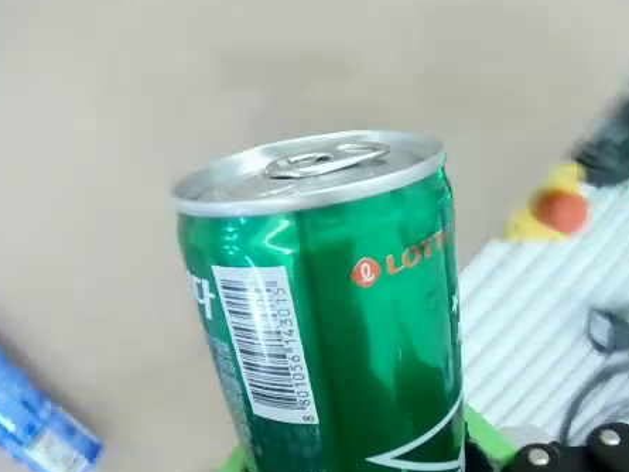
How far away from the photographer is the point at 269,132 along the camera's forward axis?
309 mm

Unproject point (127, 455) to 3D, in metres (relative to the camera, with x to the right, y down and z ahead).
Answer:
(-0.140, 0.162, 0.340)

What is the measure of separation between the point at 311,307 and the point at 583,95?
0.339 m

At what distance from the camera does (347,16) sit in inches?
11.80

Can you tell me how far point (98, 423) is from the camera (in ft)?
1.087

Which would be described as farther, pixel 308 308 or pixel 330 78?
pixel 330 78

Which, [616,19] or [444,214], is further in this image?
[616,19]

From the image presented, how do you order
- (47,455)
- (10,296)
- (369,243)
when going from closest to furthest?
1. (369,243)
2. (47,455)
3. (10,296)

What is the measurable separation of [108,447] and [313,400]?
31.7 cm

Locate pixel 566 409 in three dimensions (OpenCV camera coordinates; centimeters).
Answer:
(31.3, 21.2, 55.8)

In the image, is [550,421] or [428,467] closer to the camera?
[428,467]

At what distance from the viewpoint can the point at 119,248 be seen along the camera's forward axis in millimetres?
310

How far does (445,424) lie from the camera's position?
98 millimetres

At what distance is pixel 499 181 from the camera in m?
0.337

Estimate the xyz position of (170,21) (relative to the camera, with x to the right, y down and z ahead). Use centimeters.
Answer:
(-8.7, -13.1, 28.5)

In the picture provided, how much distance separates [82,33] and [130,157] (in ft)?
0.282

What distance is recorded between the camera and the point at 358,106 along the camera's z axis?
314mm

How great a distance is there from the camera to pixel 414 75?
314 mm

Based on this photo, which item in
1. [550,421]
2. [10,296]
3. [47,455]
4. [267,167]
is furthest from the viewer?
[550,421]

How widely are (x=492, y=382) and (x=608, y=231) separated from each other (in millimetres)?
217

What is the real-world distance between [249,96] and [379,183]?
0.240m

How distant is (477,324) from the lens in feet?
1.675

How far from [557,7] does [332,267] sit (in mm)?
337
